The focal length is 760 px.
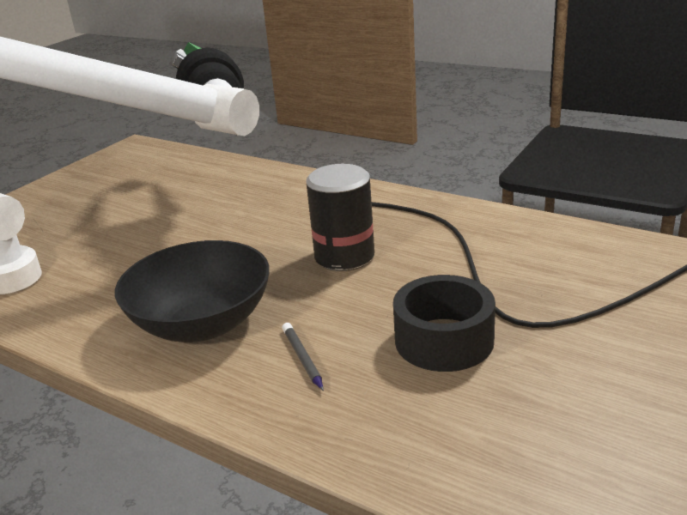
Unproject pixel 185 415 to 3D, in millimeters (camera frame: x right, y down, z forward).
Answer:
(-146, 145, 698)

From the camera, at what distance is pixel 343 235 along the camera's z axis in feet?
2.856

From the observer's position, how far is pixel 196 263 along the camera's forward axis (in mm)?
874

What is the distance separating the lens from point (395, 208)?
102.6 cm

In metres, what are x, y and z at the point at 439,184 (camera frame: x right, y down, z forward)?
(0.375, -0.287, 2.960)

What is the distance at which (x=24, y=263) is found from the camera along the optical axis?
0.908 meters

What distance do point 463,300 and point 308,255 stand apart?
0.776 feet

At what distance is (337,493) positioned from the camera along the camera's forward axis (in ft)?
1.977

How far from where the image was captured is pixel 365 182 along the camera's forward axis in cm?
85.7

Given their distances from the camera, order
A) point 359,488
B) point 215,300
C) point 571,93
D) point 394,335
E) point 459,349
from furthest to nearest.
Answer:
point 571,93 > point 215,300 > point 394,335 > point 459,349 > point 359,488

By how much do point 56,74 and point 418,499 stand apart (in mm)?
552

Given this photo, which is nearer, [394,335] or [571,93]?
[394,335]

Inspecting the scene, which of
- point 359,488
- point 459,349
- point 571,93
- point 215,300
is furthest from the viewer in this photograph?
point 571,93

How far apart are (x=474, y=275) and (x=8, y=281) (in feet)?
1.803

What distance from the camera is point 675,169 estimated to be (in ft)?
6.053

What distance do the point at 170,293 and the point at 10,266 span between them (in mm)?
206

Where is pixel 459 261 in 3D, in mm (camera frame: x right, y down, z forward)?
(138, 5, 898)

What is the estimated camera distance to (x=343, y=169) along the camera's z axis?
88.5 centimetres

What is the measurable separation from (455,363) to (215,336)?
0.802 feet

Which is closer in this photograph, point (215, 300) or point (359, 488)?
point (359, 488)

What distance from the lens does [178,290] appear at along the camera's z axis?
863 mm

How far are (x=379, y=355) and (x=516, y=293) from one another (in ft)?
0.594

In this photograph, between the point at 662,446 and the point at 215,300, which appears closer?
the point at 662,446
